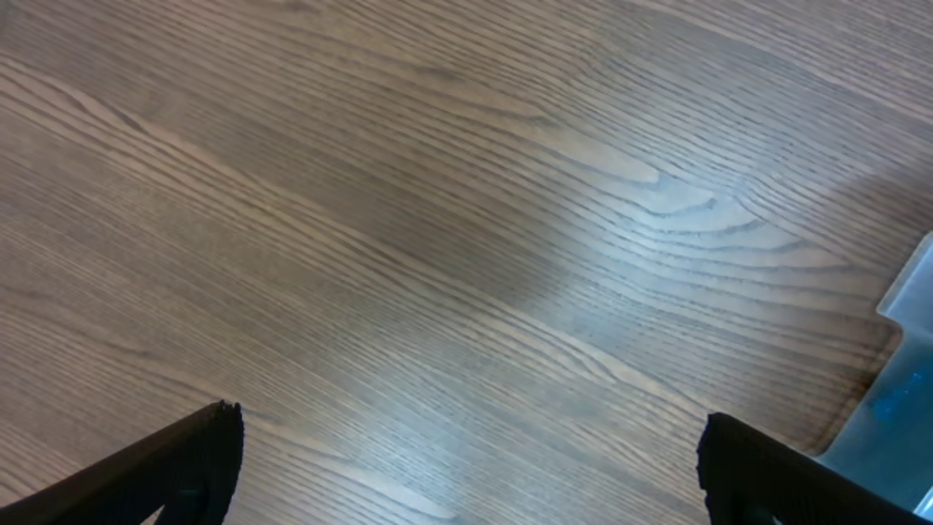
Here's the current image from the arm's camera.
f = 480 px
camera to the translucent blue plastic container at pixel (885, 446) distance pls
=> ~281 millimetres
